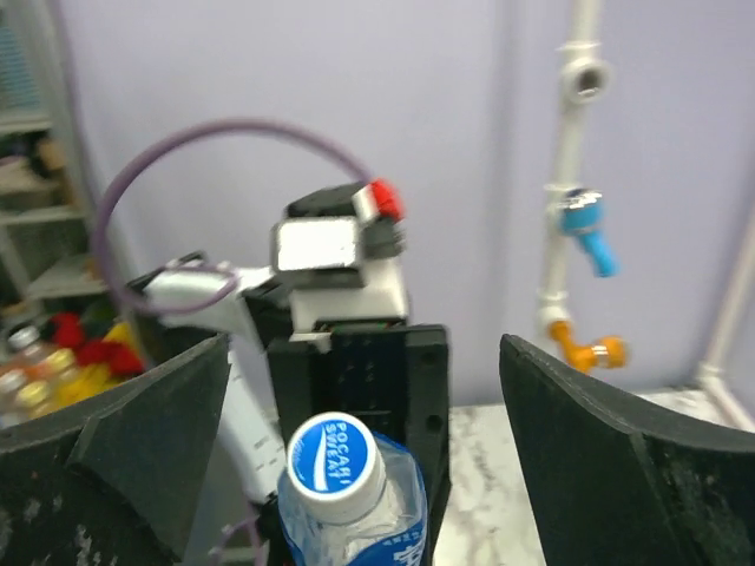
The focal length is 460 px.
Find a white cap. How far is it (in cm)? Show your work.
Position in the image: (336, 466)
Edge pixels: (311, 418), (360, 516)
Span in the image = √((360 - 311)² + (516 - 418)²) = 110 px
True span ≈ 3.5 cm
Distance from the camera = focal length · true span / span in the image = 460 · 3.5 / 110 = 14.6 cm
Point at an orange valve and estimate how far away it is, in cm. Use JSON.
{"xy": [606, 354], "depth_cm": 53.3}
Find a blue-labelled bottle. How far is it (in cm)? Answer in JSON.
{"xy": [352, 500], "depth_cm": 14.1}
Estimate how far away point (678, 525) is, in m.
0.060
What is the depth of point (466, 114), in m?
0.664
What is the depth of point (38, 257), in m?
2.350
